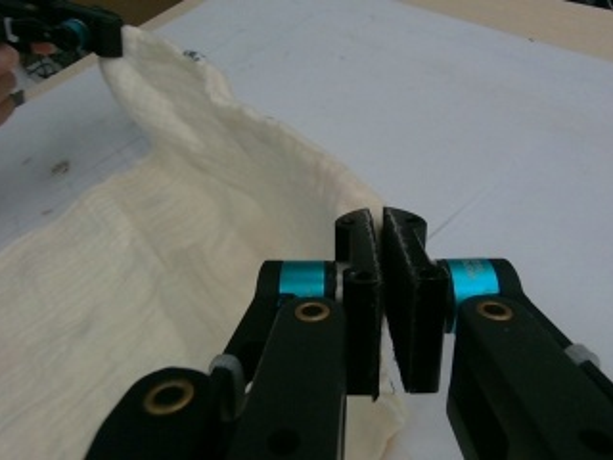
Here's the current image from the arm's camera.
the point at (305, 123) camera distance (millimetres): 306
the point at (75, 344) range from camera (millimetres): 245
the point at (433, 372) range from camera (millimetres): 81
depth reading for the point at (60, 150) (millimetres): 395
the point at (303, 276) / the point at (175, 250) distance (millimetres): 195
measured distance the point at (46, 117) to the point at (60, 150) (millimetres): 79
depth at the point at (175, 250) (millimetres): 264
